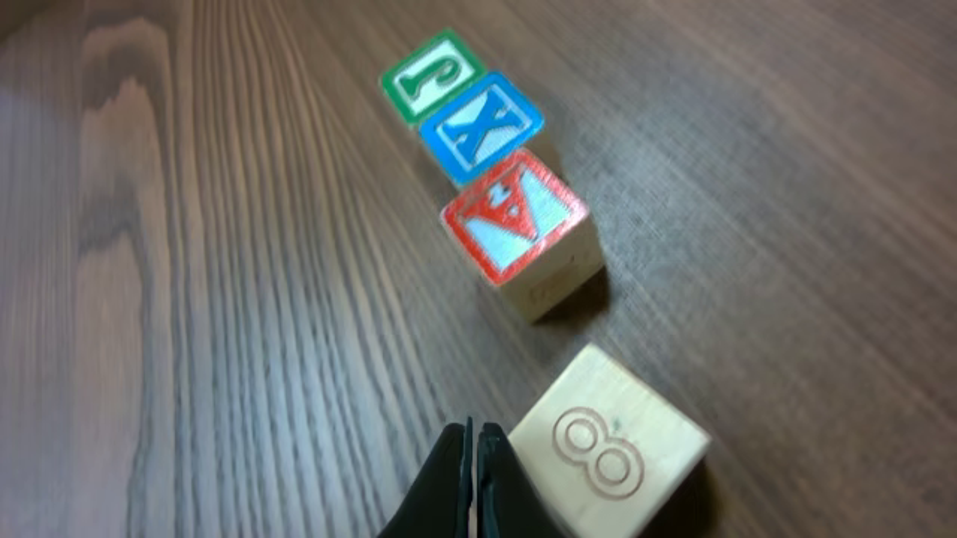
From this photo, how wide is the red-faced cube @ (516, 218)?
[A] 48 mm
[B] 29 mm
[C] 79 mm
B
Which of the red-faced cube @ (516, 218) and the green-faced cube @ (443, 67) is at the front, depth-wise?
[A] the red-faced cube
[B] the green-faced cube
A
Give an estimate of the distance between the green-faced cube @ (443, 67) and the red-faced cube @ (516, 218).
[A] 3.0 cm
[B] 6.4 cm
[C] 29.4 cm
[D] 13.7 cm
B
